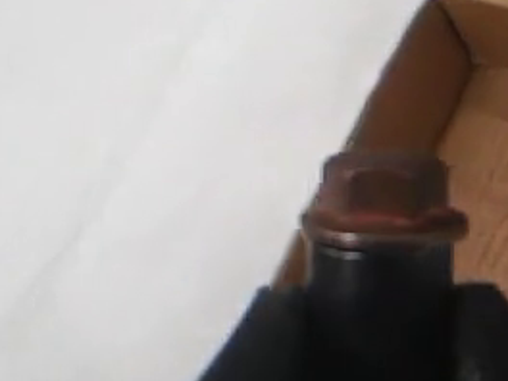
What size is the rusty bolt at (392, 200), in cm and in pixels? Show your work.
Actual size ~ 1.6 cm
Edges: (314, 200), (447, 200)
Apparent size = 447 - 314 = 133 px
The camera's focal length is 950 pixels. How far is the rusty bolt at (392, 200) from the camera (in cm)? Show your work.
Distance from the camera = focal length * actual size / apparent size = 950 * 1.6 / 133 = 11.4 cm
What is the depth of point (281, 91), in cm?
33.3
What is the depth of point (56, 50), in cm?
38.9
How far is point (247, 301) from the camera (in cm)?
30.5
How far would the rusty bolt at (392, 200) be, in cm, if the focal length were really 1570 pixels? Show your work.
Distance from the camera = focal length * actual size / apparent size = 1570 * 1.6 / 133 = 18.9 cm
